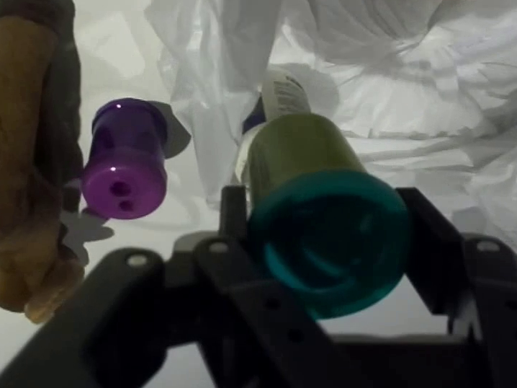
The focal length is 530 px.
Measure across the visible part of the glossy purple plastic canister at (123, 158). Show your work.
True size: about 7.1 cm
Edge pixels: (123, 218), (125, 98)
Apparent size = sqrt((125 - 123)^2 + (218 - 98)^2) = 120 px
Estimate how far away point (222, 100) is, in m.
0.24
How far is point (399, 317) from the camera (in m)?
0.51
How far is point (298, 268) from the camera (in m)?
0.16
